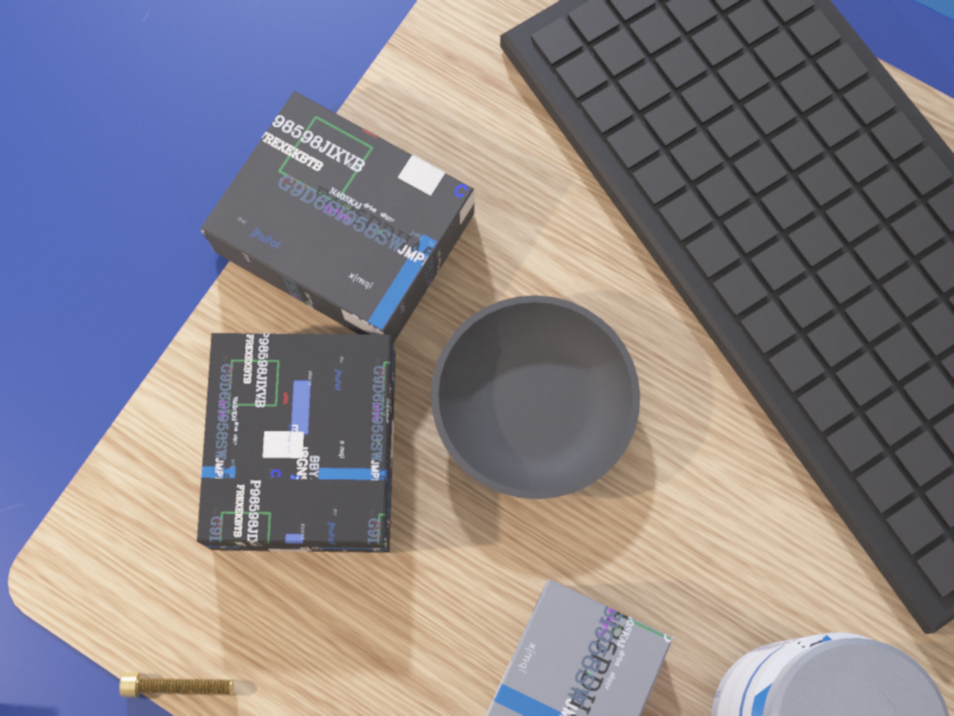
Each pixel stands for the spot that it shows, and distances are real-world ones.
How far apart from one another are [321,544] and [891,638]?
0.22m

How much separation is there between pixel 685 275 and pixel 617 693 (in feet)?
0.56

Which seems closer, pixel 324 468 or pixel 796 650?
pixel 796 650

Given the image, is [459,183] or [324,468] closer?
[324,468]

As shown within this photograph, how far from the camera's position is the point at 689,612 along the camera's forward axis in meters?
0.49

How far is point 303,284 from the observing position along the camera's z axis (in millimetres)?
499

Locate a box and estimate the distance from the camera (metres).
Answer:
(298,443), 0.480 metres

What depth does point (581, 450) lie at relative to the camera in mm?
505

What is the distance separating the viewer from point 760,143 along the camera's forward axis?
53.0cm

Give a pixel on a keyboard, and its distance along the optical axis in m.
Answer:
[786, 236], 0.520 m

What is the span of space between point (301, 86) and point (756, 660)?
12.04 inches

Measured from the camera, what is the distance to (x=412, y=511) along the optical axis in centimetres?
50.4

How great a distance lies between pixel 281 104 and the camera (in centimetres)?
55.2

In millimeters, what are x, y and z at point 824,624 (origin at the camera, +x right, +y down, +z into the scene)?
(135, 104, 493)

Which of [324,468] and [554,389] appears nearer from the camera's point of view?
[324,468]

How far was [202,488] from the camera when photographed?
47.5 centimetres

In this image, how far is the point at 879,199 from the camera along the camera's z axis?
1.708 ft

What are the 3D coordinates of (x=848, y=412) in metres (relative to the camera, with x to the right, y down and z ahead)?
(0.146, 0.021, 0.497)

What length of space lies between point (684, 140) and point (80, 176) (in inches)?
10.16
